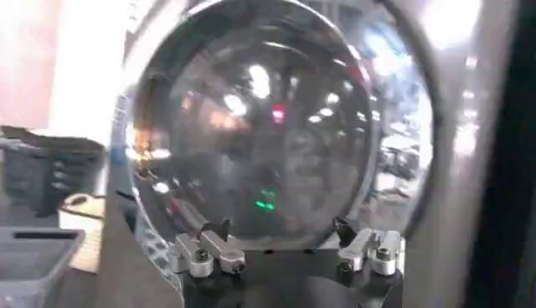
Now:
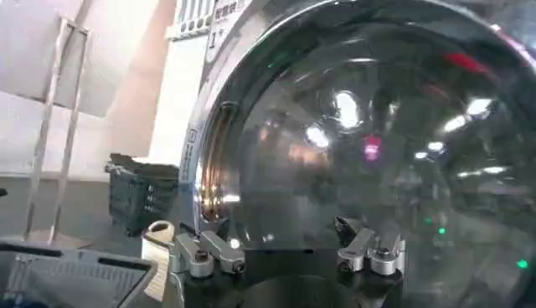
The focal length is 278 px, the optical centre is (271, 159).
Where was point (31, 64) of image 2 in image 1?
out of view
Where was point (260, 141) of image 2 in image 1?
[185, 108]
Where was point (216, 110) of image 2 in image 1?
[144, 80]
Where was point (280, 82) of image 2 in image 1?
[202, 56]
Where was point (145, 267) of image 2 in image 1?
[70, 235]
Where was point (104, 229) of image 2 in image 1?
[0, 212]
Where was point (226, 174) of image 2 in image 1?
[156, 137]
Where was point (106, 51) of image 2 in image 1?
out of view
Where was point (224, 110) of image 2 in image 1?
[151, 79]
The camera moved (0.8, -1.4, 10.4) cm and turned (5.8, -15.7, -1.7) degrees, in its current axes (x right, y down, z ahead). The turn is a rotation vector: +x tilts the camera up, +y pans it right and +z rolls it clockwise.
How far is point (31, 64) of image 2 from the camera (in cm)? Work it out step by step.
In image 1: out of view, so can't triangulate
Depth ≈ 119.1 cm
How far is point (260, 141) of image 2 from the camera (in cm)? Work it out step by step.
In image 1: (185, 108)
Lens distortion: small
Without the rotation = (185, 108) rotated by (-5.8, 15.7, 1.7) degrees = (265, 137)
Shift in x = 265 - 260 = 5 px, too small to triangulate
Depth ≈ 47.0 cm
